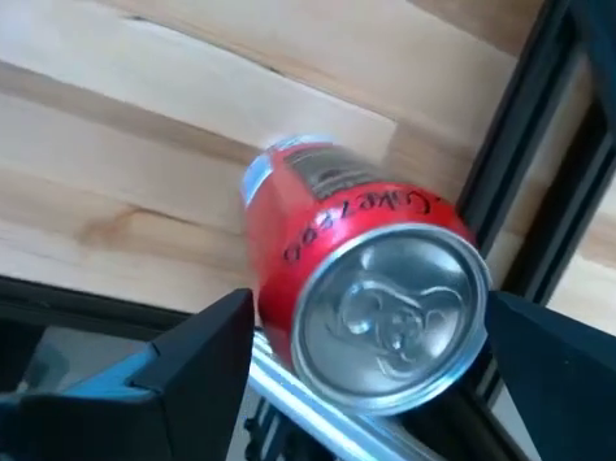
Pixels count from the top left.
1. Could you tell me the side and height adjustment to line the gripper up with the red can in centimetres?
Left 0.4 cm, then up 0.7 cm.
2. I want to know how far the red can is from the camera. In centimetres, please.
10.2 cm.
